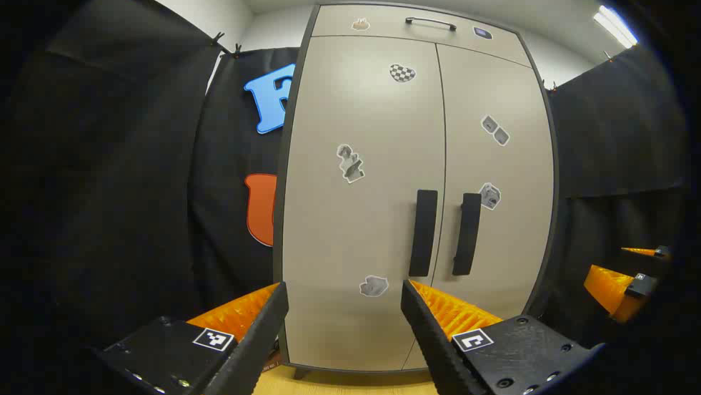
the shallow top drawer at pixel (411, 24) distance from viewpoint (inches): 13
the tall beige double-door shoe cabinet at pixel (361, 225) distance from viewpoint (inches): 13
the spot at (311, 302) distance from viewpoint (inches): 14
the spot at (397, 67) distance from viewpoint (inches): 13
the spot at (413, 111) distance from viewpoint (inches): 13
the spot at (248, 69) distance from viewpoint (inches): 31
